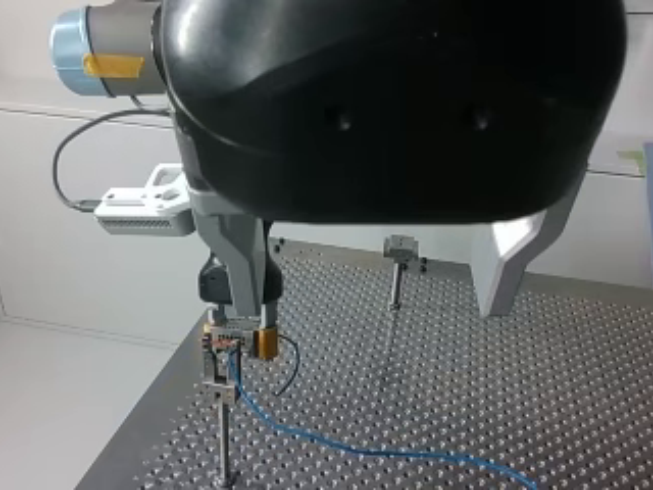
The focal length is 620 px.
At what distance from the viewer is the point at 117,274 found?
180.1cm

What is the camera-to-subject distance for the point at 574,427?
68.1 cm

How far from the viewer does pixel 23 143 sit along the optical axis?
64.95 inches

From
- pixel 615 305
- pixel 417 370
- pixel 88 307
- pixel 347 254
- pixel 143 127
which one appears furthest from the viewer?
pixel 88 307

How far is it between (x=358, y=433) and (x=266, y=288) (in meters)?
0.23

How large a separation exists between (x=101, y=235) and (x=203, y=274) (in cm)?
132.4

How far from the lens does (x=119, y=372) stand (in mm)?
1785

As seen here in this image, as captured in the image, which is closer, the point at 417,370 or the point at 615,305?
the point at 417,370

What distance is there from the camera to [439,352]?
792 mm

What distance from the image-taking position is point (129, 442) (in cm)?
63.1

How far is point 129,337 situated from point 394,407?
4.565 feet

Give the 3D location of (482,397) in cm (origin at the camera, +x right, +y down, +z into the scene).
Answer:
(18.1, 17.7, 72.0)

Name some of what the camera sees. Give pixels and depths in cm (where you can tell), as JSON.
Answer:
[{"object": "perforated table", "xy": [598, 407], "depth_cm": 71.3}, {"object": "thin post", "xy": [221, 437]}]

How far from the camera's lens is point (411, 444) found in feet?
2.13

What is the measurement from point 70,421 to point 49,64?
3.246 feet

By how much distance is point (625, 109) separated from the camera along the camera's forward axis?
1.46 m

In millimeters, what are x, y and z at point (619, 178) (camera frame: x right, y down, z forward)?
(621, -141, 1331)

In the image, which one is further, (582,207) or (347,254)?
(582,207)
